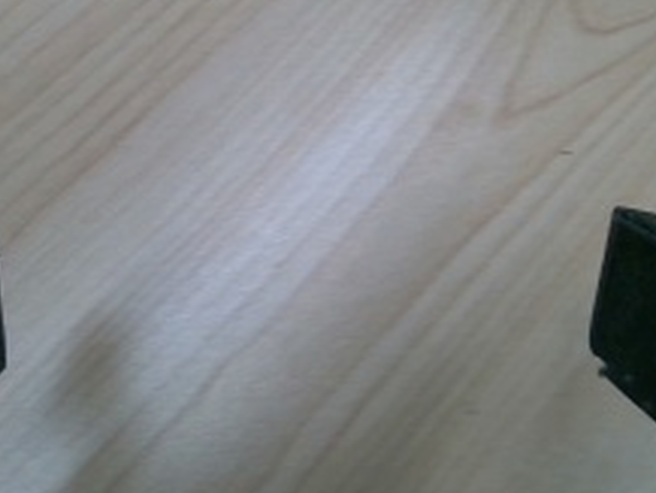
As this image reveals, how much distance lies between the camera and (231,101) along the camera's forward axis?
0.455 feet

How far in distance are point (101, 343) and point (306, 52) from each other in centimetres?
7.6

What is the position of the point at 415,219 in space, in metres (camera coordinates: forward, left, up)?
(0.134, -0.017, 0.006)

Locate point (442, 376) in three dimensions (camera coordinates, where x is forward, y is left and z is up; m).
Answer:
(0.126, -0.020, -0.023)

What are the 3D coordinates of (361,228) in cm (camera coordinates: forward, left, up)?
(13.3, -0.6, 0.4)

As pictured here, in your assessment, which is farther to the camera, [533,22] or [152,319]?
[533,22]

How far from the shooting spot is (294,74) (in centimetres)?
14.2

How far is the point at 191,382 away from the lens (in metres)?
0.121

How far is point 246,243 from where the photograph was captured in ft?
0.426

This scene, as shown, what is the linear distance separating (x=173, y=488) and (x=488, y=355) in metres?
0.062

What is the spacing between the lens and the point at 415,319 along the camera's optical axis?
0.129 metres

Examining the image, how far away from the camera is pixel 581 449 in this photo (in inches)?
4.90

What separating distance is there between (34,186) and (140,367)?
0.044 m

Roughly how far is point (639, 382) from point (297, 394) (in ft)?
0.180

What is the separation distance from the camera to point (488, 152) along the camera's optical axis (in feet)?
0.459

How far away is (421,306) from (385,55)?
5.5 centimetres

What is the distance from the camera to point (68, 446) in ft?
0.381

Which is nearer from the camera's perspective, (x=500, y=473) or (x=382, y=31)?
(x=500, y=473)

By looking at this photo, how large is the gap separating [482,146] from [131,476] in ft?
0.307

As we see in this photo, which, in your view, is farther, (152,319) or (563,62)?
(563,62)

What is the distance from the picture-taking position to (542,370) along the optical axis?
12.8 centimetres
